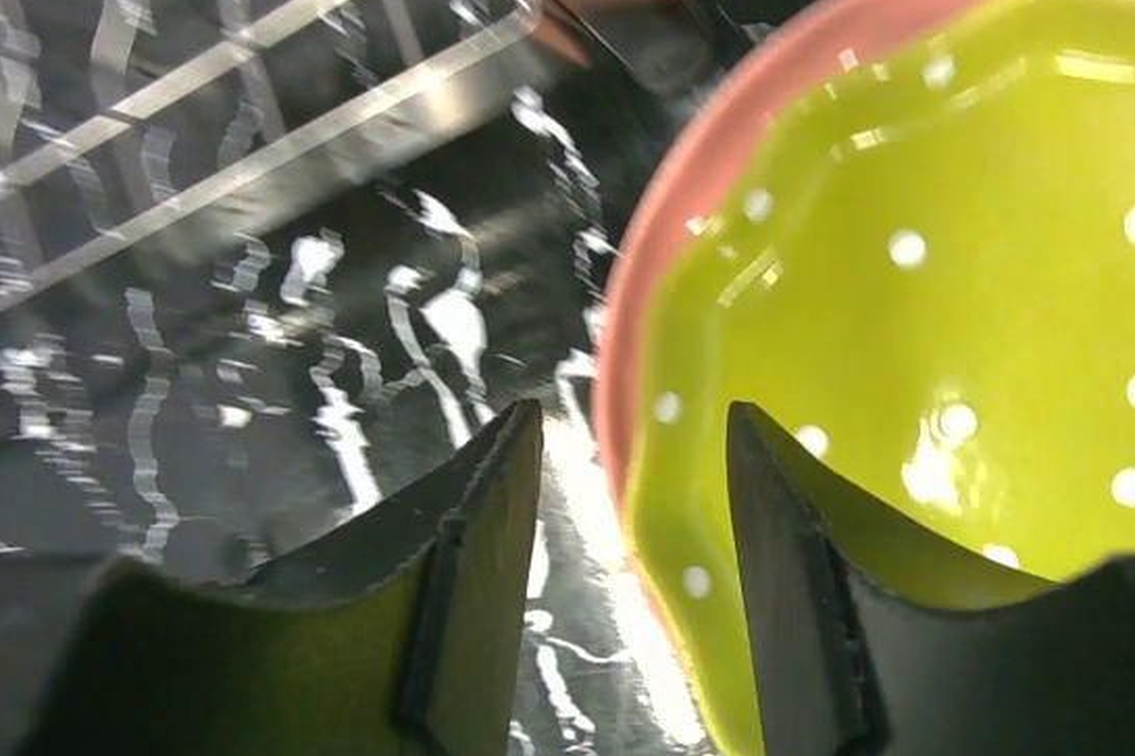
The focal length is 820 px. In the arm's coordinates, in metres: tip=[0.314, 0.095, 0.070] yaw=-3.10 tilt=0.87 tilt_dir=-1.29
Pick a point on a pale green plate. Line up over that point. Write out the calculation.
Pale green plate: at (1000, 267)
Spot straight below the gripper: (685, 393)
Error right in the picture ≈ 0.069 m
Error up in the picture ≈ 0.028 m
Picture right, in the arm's axes = (cos(yaw), sin(yaw)) = (cos(-3.10), sin(-3.10)) = (-0.999, -0.042)
Picture up, in the arm's axes = (-sin(yaw), cos(yaw)) = (0.042, -0.999)
Move = error right × picture right + error up × picture up = 0.069 × (-0.999, -0.042) + 0.028 × (0.042, -0.999) = (-0.068, -0.031) m
New position = tip + move = (0.314, 0.095) + (-0.068, -0.031) = (0.246, 0.064) m
Length of the move = √((-0.068)² + (-0.031)²) = 0.075 m
Already lined up (within 0.02 m)? 0.075 ≥ 0.02, so no
